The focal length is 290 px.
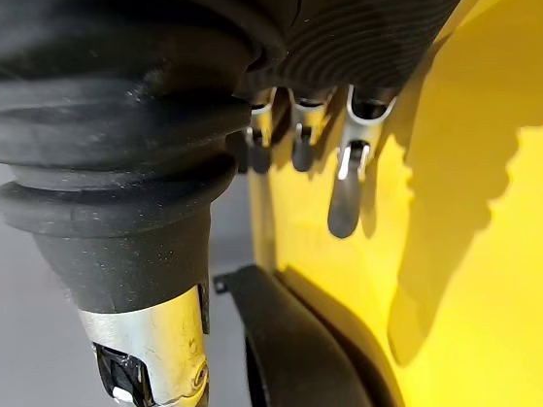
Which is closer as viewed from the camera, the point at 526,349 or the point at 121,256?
the point at 121,256

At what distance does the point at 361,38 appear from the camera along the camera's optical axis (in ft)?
0.264

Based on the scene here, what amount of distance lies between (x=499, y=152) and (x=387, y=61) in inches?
2.09

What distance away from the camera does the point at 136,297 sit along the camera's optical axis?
0.236ft

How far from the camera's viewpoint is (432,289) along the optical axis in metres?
0.140

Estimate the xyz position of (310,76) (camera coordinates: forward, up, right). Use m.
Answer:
(0.095, 0.041, 0.012)

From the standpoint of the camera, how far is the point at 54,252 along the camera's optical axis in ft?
0.221

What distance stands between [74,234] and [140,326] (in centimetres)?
3.2

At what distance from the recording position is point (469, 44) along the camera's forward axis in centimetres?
10.9

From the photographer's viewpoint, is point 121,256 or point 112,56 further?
point 121,256

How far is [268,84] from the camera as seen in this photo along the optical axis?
99 mm

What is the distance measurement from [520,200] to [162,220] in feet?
0.372

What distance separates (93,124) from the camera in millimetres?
48

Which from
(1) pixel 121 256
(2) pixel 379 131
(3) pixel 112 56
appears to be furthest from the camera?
(2) pixel 379 131

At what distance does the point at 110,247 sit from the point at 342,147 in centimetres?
11.2

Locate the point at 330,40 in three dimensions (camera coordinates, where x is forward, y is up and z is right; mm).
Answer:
(81, 44, 16)

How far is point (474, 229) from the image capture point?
0.118m

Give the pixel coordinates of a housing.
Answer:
[291, 354]
